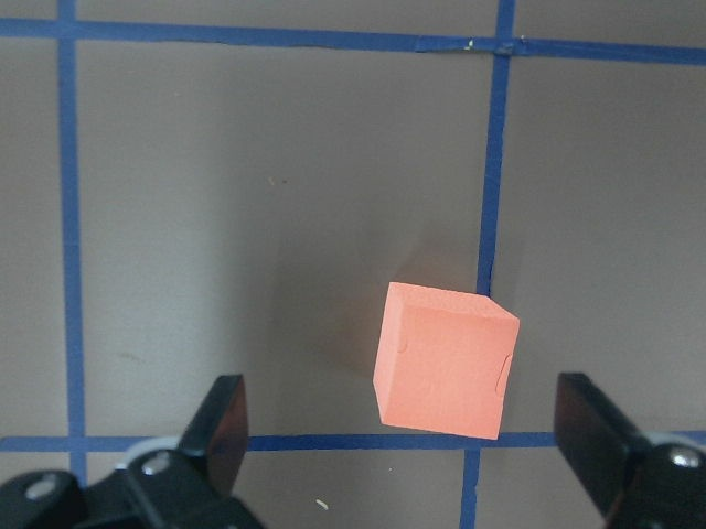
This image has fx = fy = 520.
1. sideways offset the orange block at pixel <447, 342> vs gripper
A. right by 0.028 meters
B. left by 0.028 meters
A
2. Estimate how much forward motion is left before the fingertips come level with the orange block at pixel <447, 342>.
A. 0.092 meters
B. 0.180 meters
C. 0.047 meters
A
